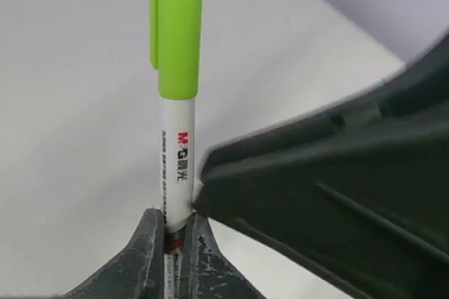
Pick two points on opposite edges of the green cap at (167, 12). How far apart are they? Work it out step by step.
Actual span ≈ 1.3 cm
Edges: (149, 11), (201, 14)
Span in the image = √((201 - 149)² + (14 - 11)²) = 52 px
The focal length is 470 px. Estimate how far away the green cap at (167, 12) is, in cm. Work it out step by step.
Distance from the camera = focal length × actual span / span in the image = 470 × 1.3 / 52 = 11.8 cm
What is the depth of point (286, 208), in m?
0.14
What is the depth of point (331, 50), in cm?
55.6
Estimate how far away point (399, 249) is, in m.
0.14
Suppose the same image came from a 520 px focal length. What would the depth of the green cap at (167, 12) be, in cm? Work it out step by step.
Distance from the camera = focal length × actual span / span in the image = 520 × 1.3 / 52 = 13.0 cm
